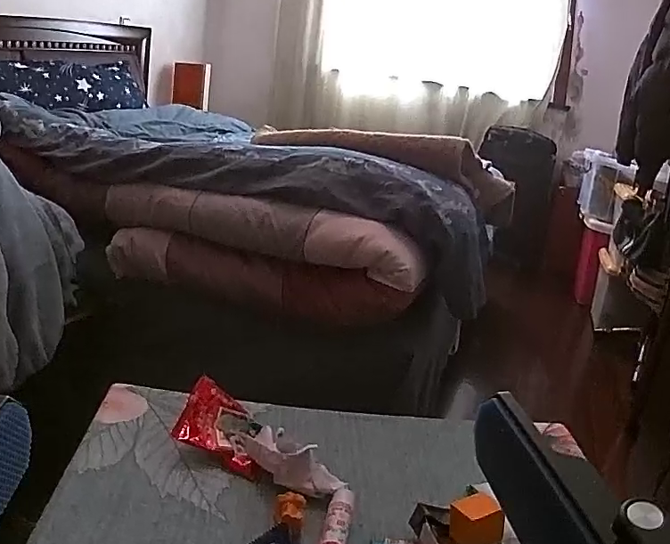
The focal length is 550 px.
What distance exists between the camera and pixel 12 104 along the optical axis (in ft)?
3.611

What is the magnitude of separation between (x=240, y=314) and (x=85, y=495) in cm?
47.1

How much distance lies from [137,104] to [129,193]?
1854 mm

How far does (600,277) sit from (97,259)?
221.7 cm

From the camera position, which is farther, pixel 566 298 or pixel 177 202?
pixel 566 298

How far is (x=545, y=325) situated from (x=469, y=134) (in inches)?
53.31

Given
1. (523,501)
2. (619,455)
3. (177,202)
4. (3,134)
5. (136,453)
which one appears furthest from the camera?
(619,455)

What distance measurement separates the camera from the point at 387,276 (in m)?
0.779

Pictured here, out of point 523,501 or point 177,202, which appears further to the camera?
point 177,202

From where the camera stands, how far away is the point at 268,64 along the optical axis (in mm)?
3418

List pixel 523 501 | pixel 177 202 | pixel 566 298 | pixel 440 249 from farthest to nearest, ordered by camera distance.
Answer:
pixel 566 298
pixel 177 202
pixel 440 249
pixel 523 501

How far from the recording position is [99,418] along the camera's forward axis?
1.757 ft

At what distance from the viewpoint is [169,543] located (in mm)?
402

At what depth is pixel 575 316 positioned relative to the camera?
8.139 feet

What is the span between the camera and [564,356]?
2078 millimetres

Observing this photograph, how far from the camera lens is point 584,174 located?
2612 millimetres

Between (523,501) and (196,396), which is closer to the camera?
(523,501)

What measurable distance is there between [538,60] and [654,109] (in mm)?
1632

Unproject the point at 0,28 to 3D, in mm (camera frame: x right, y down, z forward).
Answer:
(-1464, -1096, 1920)

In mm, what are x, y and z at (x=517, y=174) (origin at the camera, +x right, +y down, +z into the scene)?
(1012, -514, 2851)

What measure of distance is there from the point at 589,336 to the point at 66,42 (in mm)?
2878

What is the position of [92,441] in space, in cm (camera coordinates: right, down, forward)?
(-24.3, 17.8, 50.0)

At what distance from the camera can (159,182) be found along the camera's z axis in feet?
3.014
